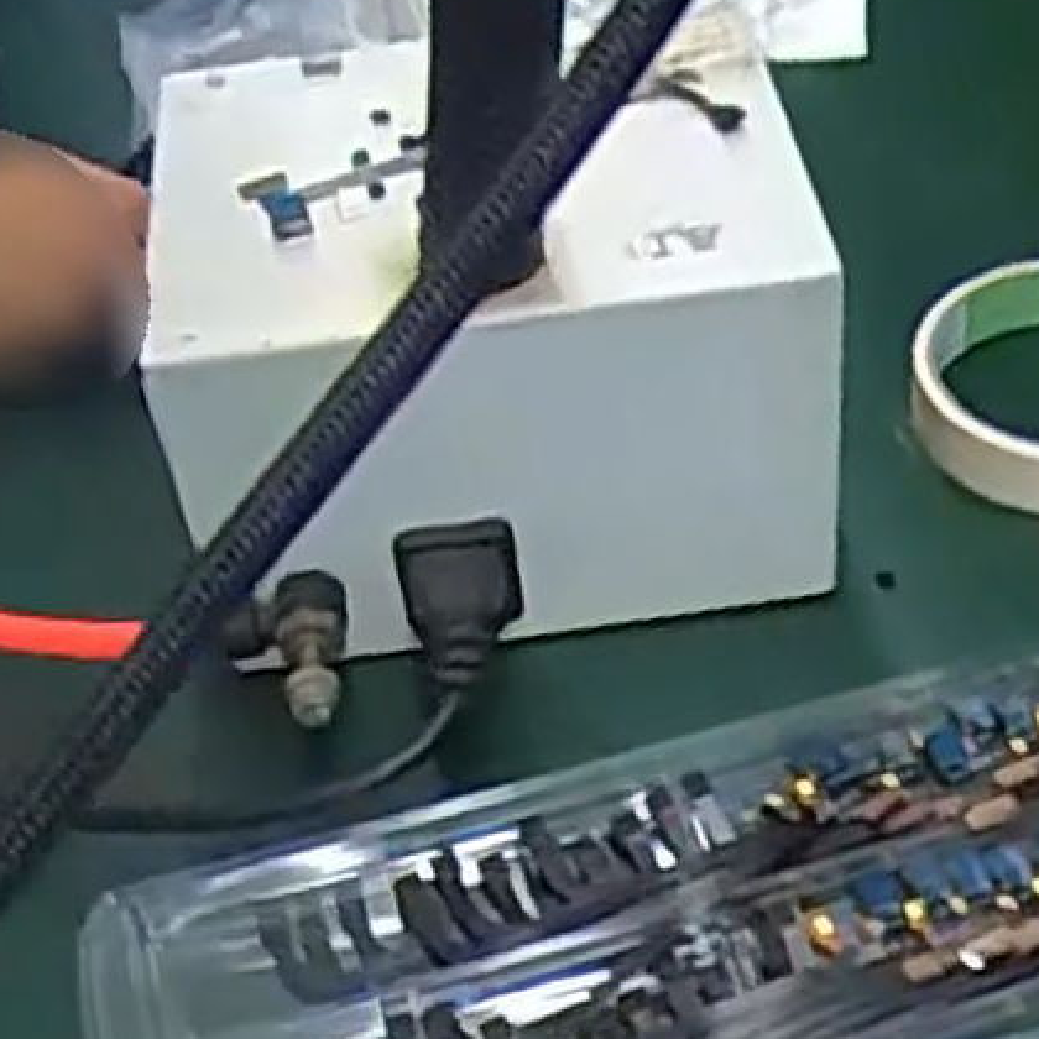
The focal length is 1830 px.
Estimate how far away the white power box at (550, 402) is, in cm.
46.6
